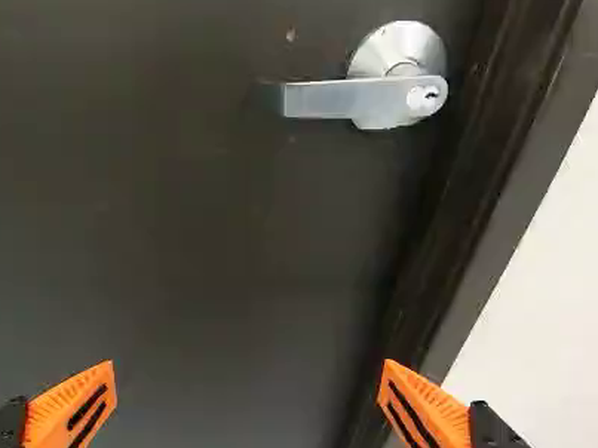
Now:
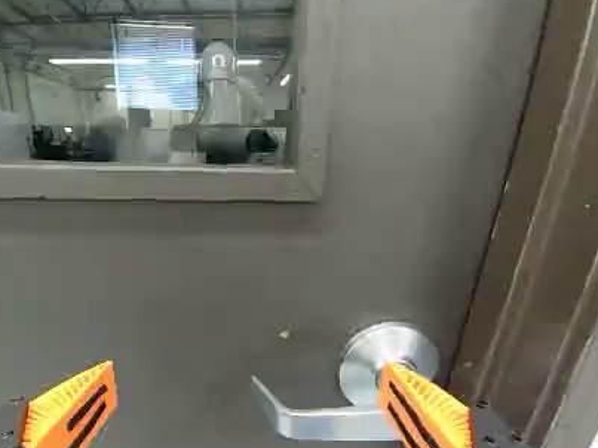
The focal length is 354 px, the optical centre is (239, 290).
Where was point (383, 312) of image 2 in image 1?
[394, 7]
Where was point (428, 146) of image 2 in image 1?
out of view
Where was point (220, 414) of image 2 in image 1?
[225, 142]
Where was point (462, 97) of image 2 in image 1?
out of view
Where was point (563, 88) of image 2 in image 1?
out of view
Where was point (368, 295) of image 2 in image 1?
out of view
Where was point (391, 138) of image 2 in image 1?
out of view
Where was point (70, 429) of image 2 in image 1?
on the gripper
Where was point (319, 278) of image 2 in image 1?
out of view
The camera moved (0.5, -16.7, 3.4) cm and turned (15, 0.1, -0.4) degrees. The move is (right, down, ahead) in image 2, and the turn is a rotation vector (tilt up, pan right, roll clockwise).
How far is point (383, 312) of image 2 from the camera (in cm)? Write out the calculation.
Match in image 1: (394, 7)
Lens distortion: small
Corrected for the turn = (394, 7) rotated by (-15, -0.1, 0.4) degrees = (372, 136)
Parallax in y = 136 - 312 = -176 px
Pixels from centre = 136 - 290 = -154 px
Depth = (focal length * move down - pixels from centre * move ahead) / parallax = (354 * (-16.7) - (-154) * 3.4) / (-176) = (-5911.8 - (-523.6)) / (-176) = -5388.2 / (-176) = 30.6 cm
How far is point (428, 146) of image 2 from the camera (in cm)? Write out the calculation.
Match in image 1: out of view, so can't triangulate
Depth: about 25.1 cm
